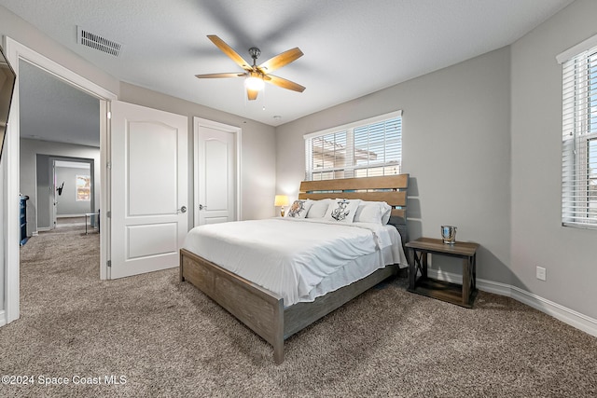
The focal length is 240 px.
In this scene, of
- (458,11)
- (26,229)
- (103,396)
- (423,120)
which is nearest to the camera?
(103,396)

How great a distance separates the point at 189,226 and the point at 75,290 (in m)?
1.54

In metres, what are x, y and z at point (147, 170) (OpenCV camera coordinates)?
(-2.11, -0.41, 3.31)

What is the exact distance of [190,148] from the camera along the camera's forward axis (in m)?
3.88

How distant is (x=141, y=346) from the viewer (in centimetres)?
169

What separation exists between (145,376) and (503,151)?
362 centimetres

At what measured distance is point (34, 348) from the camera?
165cm

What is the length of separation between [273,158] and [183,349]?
402 cm

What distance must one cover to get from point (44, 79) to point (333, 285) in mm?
4766

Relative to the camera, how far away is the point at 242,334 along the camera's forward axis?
72.1 inches

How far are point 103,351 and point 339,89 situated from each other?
3786 millimetres

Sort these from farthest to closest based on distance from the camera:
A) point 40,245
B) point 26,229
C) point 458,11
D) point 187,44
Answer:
1. point 26,229
2. point 40,245
3. point 187,44
4. point 458,11

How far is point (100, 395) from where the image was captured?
1273 millimetres

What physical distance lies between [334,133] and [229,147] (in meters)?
1.94

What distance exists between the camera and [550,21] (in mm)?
2098

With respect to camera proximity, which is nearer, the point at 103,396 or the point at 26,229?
the point at 103,396

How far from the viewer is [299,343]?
1711 millimetres

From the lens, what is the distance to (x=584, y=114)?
192 cm

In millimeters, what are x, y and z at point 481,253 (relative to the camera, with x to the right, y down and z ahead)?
(2045, 614, 2633)

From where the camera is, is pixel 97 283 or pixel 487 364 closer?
pixel 487 364

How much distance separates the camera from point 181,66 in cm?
288

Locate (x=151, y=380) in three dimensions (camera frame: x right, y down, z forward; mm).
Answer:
(-853, 1057, 1371)

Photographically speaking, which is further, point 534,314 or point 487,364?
point 534,314
